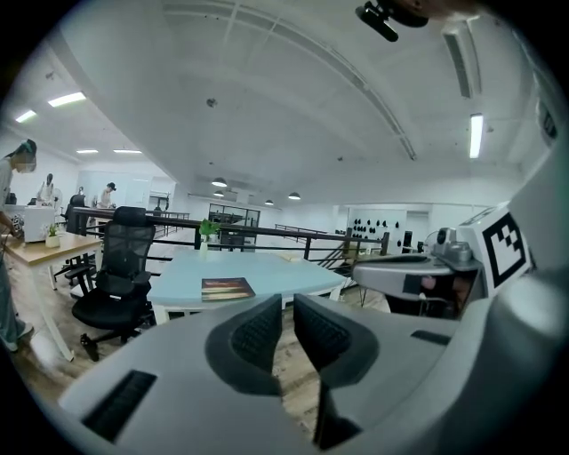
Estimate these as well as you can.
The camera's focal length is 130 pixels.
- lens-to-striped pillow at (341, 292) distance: Striped pillow not visible.
- camera range to the small plant at (207, 228): 88 cm.
